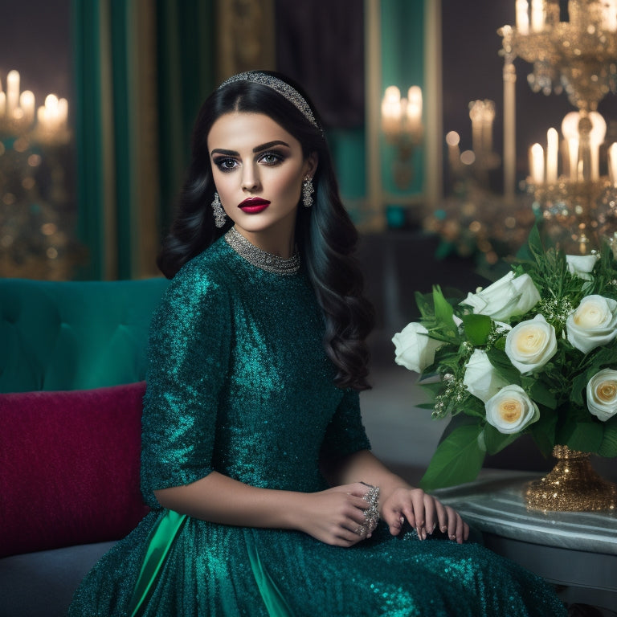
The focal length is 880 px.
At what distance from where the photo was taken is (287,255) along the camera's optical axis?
5.52 ft

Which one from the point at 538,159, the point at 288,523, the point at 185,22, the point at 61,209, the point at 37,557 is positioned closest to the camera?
the point at 288,523

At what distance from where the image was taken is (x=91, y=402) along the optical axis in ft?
6.07

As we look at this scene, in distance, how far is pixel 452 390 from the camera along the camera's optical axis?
160 cm

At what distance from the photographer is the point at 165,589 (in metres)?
1.41

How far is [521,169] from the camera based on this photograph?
7.41 m

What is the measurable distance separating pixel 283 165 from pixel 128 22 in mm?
4663

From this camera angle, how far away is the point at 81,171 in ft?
17.9

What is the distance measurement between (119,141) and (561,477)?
4.68 metres

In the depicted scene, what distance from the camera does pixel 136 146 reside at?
5.77 metres

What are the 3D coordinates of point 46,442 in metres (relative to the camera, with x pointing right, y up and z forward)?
(-0.53, -0.27, 1.76)

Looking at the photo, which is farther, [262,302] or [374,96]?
[374,96]

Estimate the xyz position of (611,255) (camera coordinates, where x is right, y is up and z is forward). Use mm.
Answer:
(568, 98, 1648)

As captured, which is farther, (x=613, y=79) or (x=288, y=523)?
(x=613, y=79)

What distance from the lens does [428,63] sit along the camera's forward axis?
303 inches

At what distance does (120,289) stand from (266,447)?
0.84 m

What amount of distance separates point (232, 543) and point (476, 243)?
5039mm

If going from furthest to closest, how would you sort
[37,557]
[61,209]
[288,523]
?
[61,209] → [37,557] → [288,523]

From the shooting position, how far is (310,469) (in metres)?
1.63

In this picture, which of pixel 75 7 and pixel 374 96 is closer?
pixel 75 7

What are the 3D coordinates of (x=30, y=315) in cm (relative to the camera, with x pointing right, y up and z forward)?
(-65, -2, 205)

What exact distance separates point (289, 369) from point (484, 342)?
35cm

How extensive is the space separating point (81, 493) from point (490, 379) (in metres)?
0.85
